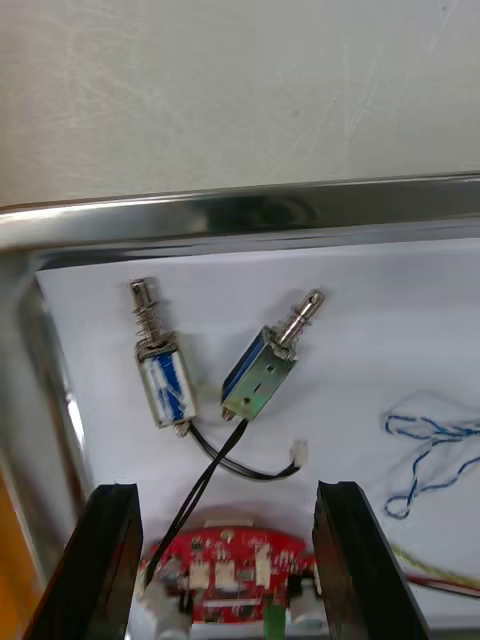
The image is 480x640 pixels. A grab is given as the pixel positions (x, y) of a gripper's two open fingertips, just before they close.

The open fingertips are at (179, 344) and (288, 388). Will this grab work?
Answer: No

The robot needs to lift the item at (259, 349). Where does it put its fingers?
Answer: [[216, 332], [294, 409]]

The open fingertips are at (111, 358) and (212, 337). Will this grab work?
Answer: Yes

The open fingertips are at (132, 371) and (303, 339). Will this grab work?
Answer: No

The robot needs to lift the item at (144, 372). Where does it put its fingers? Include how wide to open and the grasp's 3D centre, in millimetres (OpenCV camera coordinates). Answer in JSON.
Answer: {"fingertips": [[111, 359], [212, 335]], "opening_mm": 39, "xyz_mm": [-25, 13, 143]}

